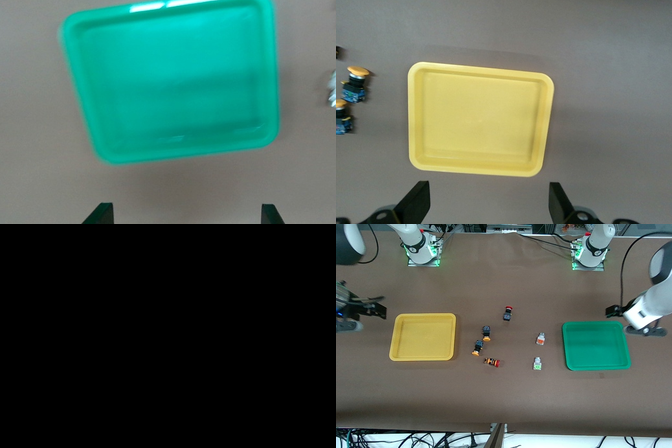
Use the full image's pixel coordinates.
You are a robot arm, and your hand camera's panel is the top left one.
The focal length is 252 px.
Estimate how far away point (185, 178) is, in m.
0.506
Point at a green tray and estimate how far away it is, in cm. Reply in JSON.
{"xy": [270, 73], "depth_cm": 40.7}
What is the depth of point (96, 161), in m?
0.491
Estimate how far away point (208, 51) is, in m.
0.418
